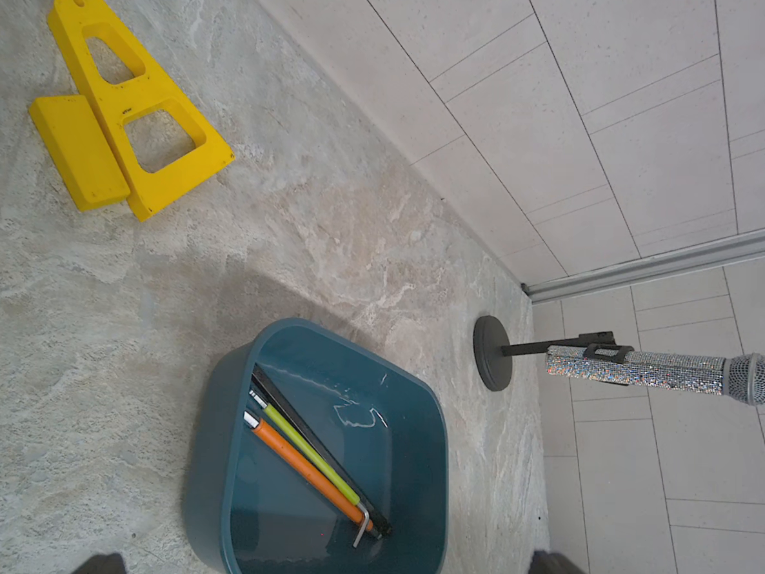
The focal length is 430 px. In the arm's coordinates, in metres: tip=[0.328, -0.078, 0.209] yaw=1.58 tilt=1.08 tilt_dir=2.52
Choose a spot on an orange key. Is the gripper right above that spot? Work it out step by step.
Orange key: pixel (297, 462)
Where the gripper would land: (43, 516)
Gap right in the picture: about 0.165 m
Gap up in the picture: about 0.027 m
Picture right, in the arm's axes = (cos(yaw), sin(yaw)) = (cos(1.58), sin(1.58)) = (-0.009, 1.000)
Picture up, in the arm's axes = (-sin(yaw), cos(yaw)) = (-1.000, -0.009)
Move = gap right * picture right + gap up * picture up = 0.165 * (-0.009, 1.000) + 0.027 * (-1.000, -0.009) = (-0.028, 0.165) m
New position = tip + move = (0.328, -0.078) + (-0.028, 0.165) = (0.300, 0.087) m
Length of the move = sqrt((-0.028)^2 + 0.165^2) = 0.167 m
Lined up (within 0.02 m)? 0.167 >= 0.02, so no
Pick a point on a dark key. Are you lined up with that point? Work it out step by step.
Dark key: pixel (281, 400)
Where the gripper would land: (43, 516)
Gap right in the picture: about 0.147 m
Gap up in the picture: about 0.071 m
Picture right, in the arm's axes = (cos(yaw), sin(yaw)) = (cos(1.58), sin(1.58)) = (-0.009, 1.000)
Picture up, in the arm's axes = (-sin(yaw), cos(yaw)) = (-1.000, -0.009)
Move = gap right * picture right + gap up * picture up = 0.147 * (-0.009, 1.000) + 0.071 * (-1.000, -0.009) = (-0.072, 0.146) m
New position = tip + move = (0.328, -0.078) + (-0.072, 0.146) = (0.256, 0.068) m
Length of the move = sqrt((-0.072)^2 + 0.146^2) = 0.163 m
Lined up (within 0.02 m)? 0.163 >= 0.02, so no
